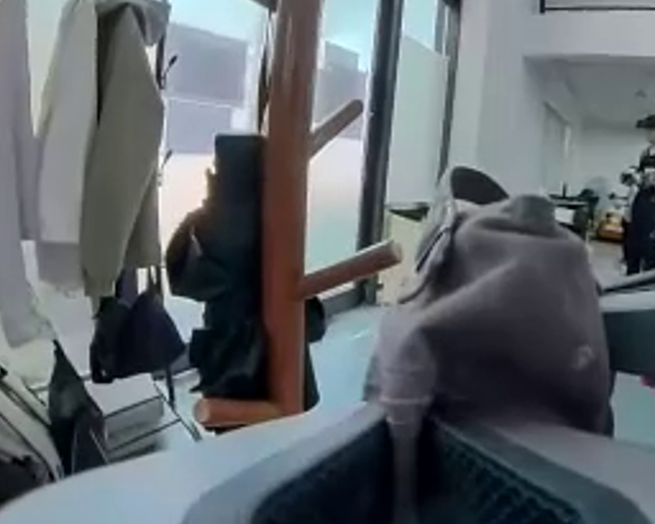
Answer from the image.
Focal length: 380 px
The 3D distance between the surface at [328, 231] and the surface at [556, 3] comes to 3.95 m.
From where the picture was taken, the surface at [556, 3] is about 3.38 m away.
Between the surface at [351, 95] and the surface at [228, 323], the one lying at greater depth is the surface at [351, 95].
